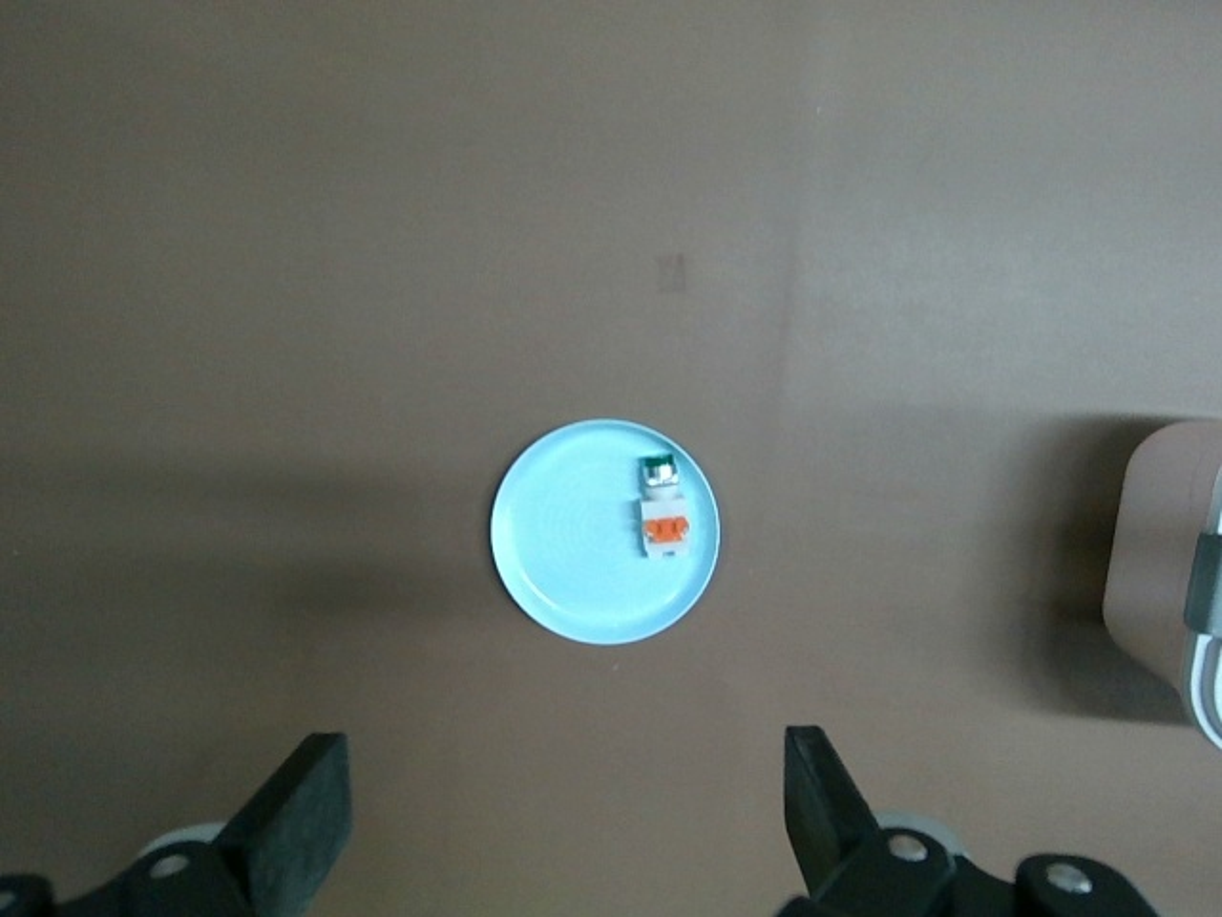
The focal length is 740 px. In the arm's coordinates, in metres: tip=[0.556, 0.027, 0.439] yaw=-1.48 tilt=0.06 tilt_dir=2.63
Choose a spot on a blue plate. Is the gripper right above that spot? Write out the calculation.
Blue plate: at (569, 558)
Where the gripper would land: (622, 470)
Offset right in the image ≈ -0.045 m
Offset up in the image ≈ -0.073 m
Image right, in the arm's axes = (cos(yaw), sin(yaw)) = (cos(-1.48), sin(-1.48)) = (0.091, -0.996)
Image up, in the arm's axes = (-sin(yaw), cos(yaw)) = (0.996, 0.091)
Move = offset right * image right + offset up * image up = -0.045 * (0.091, -0.996) + (-0.073) * (0.996, 0.091) = (-0.077, 0.038) m
New position = tip + move = (0.556, 0.027) + (-0.077, 0.038) = (0.479, 0.065) m
Distance to move = sqrt((-0.077)^2 + 0.038^2) = 0.086 m
Lined up (within 0.02 m)? 0.086 >= 0.02, so no
